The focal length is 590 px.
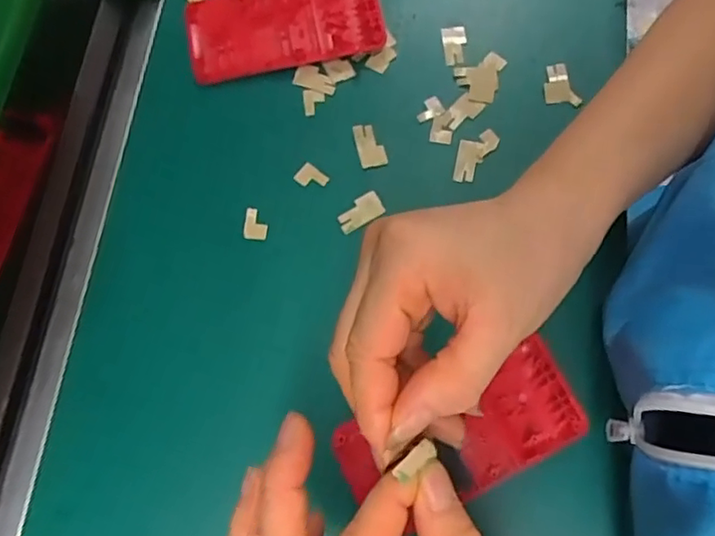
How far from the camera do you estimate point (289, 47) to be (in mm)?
377

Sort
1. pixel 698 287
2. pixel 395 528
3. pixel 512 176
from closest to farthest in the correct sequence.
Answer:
pixel 395 528
pixel 698 287
pixel 512 176

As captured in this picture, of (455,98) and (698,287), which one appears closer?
(698,287)

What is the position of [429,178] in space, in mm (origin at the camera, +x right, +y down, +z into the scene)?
(44, -54, 354)

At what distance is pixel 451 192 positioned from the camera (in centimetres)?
35.1

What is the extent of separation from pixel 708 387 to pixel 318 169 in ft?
0.79

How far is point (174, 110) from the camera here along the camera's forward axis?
37.3 centimetres

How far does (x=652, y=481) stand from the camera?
236 mm

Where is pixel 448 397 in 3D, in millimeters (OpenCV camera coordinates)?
(30, 42, 192)

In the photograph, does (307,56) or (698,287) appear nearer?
(698,287)

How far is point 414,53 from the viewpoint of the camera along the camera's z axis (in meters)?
0.38

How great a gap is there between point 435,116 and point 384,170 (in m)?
0.05

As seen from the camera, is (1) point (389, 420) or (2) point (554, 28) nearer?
(1) point (389, 420)

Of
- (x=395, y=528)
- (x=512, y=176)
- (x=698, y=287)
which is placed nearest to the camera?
(x=395, y=528)

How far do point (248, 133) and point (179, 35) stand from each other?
0.260ft

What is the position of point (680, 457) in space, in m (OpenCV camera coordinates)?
(0.121, 0.071, 0.214)

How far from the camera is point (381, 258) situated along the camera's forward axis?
0.20 meters

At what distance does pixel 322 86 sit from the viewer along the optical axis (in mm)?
375

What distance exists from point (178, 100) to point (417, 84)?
14.8 cm

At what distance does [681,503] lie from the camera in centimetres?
21.7

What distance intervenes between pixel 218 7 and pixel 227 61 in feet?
0.12

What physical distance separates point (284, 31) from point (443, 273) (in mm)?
254

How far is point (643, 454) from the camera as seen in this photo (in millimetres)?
243
